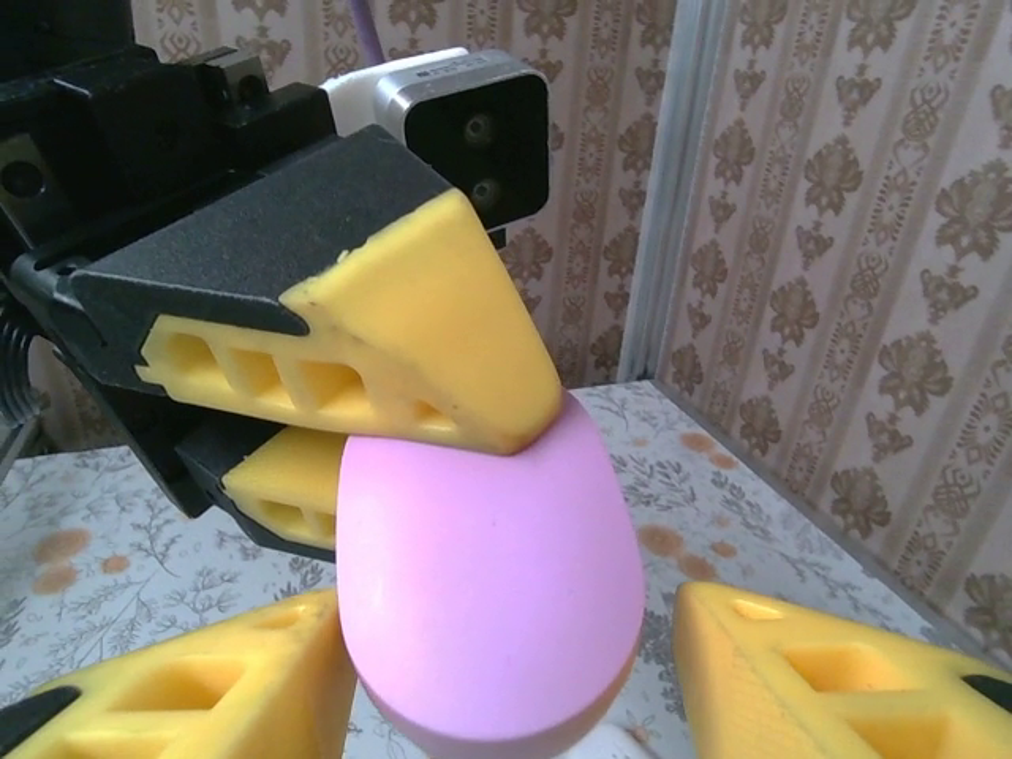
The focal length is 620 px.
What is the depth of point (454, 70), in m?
0.156
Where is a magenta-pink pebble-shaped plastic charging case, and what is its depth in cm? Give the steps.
Location: (490, 570)
Edge pixels: (342, 619), (640, 559)
Size in the image = √((640 - 342)² + (619 - 559)²) = 304 px
Physical size ≈ 3.7 cm
Distance from the camera = focal length · physical size / size in the image = 620 · 3.7 / 304 = 7.5 cm
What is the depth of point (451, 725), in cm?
6.5
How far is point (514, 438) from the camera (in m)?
0.088
